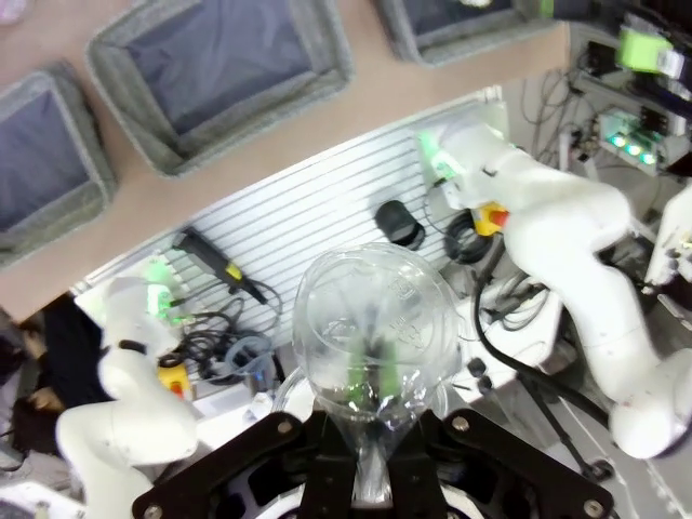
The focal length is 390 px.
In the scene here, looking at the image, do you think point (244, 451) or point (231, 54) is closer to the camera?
point (244, 451)

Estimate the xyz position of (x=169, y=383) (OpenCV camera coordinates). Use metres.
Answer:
(-0.473, 0.305, 0.911)

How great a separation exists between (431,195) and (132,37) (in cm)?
69.7

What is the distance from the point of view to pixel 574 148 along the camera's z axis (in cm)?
199.8

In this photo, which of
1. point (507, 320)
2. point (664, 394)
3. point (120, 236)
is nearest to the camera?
point (664, 394)

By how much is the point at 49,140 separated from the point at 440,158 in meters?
0.737

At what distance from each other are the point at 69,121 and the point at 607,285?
2.521ft

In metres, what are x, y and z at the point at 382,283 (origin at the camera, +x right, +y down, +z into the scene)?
(0.010, 0.006, 0.126)

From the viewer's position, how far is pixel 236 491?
0.085m

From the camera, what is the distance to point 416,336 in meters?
0.119

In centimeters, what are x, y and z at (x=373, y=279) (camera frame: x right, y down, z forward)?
(0.7, 0.5, 12.7)

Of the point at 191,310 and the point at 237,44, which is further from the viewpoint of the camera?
the point at 191,310

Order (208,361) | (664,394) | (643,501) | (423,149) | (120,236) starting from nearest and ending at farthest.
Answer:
(664,394)
(120,236)
(423,149)
(208,361)
(643,501)

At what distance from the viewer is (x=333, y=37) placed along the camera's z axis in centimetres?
44.3

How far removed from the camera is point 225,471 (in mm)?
86

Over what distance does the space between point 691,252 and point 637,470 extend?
1.334 metres

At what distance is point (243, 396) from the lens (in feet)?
3.501

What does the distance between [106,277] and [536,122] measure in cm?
199.5

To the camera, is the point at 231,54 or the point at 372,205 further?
the point at 372,205

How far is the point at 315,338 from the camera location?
12.2cm

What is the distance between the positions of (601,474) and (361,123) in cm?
135.1

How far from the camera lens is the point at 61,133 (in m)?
0.418

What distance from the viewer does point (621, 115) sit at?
187.9 cm
